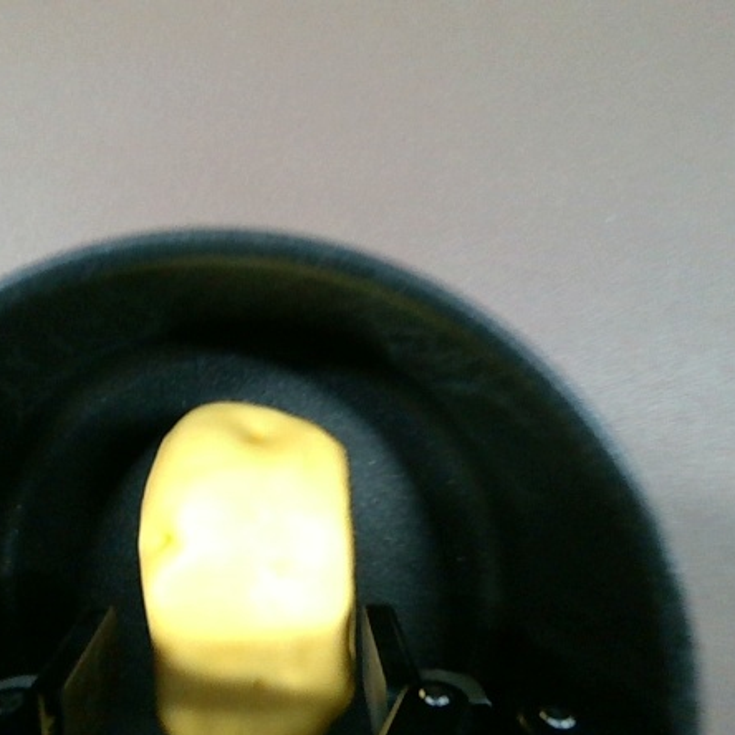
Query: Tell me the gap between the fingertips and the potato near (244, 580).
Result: My estimate: 2.6 centimetres.
